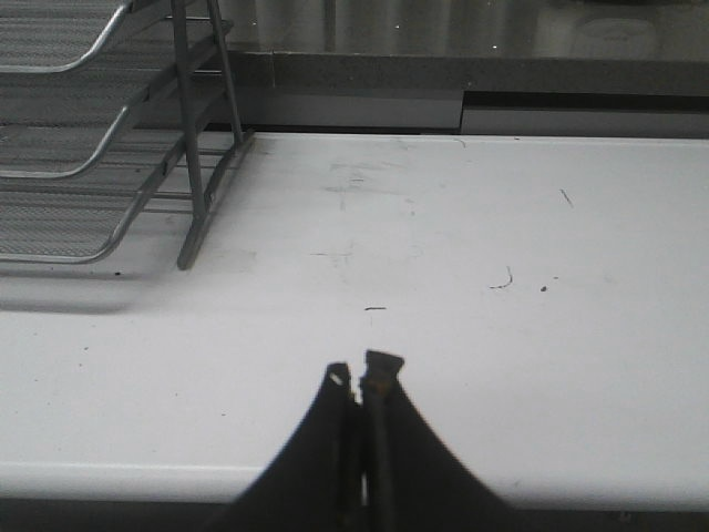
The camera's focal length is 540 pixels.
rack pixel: column 100, row 144
